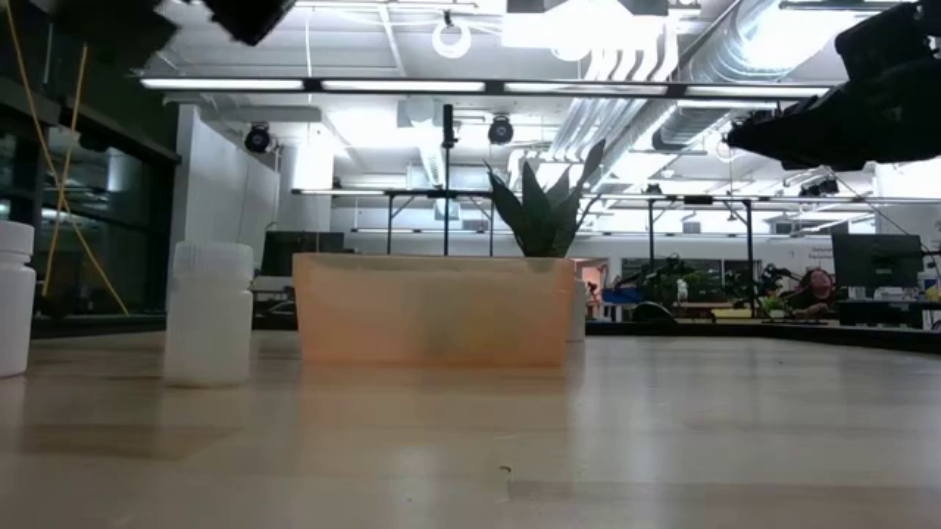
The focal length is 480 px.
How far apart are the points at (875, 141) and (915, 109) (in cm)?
5.7
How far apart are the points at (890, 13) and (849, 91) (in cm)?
6.5
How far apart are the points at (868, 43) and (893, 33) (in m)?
0.019
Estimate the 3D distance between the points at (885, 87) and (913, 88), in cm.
6.9
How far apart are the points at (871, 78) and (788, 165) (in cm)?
10.3
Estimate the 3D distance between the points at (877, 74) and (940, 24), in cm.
4.5
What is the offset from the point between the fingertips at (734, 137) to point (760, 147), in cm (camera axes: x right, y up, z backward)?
1.4, -1.2, 1.4
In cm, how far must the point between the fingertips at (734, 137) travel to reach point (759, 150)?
2.5
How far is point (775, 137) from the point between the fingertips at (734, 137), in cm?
3.0
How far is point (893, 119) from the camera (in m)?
0.324
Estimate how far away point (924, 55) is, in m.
0.342
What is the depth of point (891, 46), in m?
0.353
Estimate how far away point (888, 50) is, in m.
0.354
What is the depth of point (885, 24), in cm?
35.2
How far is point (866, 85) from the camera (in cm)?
38.6
